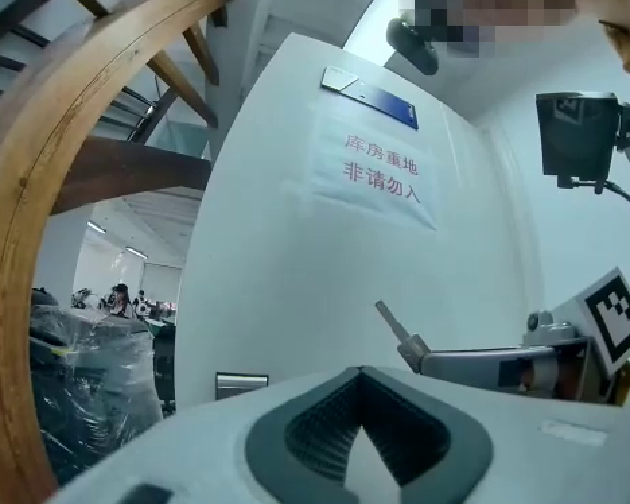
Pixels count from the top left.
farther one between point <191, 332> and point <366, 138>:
point <366, 138>
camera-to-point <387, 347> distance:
31.1 cm
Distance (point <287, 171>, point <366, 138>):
22.0 cm
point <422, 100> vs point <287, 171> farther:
point <422, 100>
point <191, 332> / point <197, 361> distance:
4.3 cm
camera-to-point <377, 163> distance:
42.4 cm
